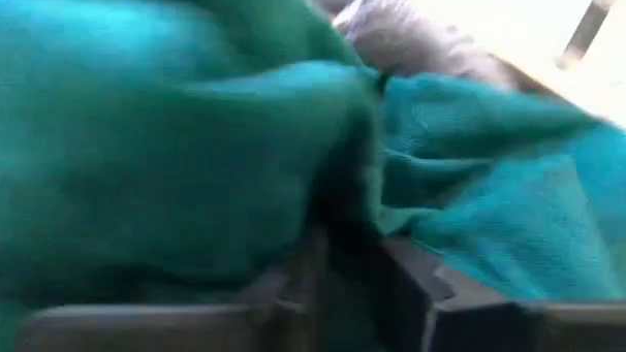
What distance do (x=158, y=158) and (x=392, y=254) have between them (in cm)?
5.6

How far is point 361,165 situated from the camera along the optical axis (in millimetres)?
85

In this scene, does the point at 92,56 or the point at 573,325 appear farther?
the point at 92,56

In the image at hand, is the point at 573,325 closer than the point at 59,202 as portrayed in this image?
Yes

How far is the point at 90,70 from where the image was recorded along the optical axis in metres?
0.061

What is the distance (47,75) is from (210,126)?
0.031m

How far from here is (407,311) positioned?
0.070 meters

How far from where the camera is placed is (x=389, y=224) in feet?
0.302

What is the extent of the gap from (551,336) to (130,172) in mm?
70

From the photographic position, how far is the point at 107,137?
0.205 feet

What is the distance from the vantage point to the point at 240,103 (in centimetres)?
6.5

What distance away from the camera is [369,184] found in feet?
0.281

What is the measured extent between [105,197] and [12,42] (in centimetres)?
3.2

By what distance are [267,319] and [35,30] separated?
0.068 metres

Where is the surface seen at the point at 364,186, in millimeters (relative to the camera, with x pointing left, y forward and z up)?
(-13, 86, -3)

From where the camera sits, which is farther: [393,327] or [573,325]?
[393,327]

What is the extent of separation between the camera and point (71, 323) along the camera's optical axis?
3.5 centimetres

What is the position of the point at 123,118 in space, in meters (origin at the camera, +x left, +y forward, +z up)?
(0.035, 0.062, 0.011)

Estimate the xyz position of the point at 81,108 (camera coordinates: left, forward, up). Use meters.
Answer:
(0.043, 0.062, 0.012)

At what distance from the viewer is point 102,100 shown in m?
0.061
